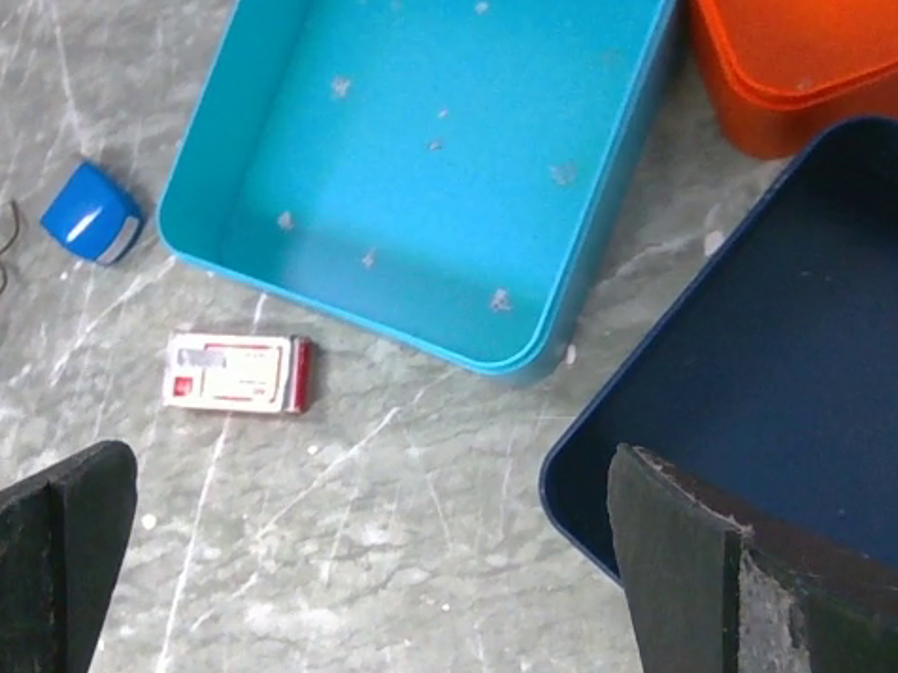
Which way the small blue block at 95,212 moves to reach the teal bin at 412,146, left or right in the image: right.
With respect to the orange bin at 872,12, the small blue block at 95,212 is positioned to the left in the frame.
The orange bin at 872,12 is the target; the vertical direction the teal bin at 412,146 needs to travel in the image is up.
